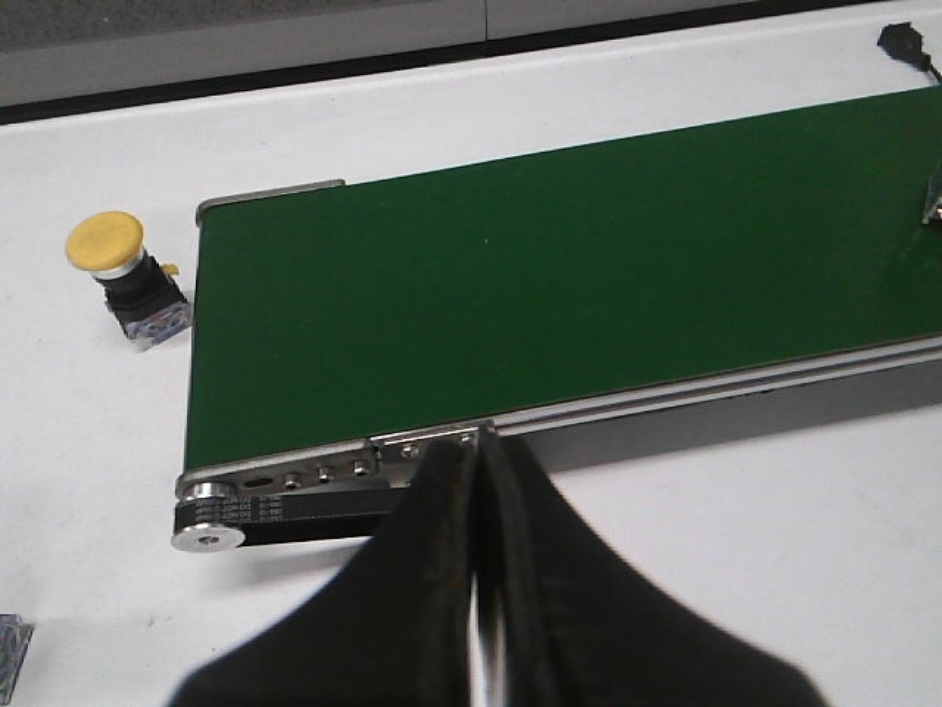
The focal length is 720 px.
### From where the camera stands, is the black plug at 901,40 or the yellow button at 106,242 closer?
yellow button

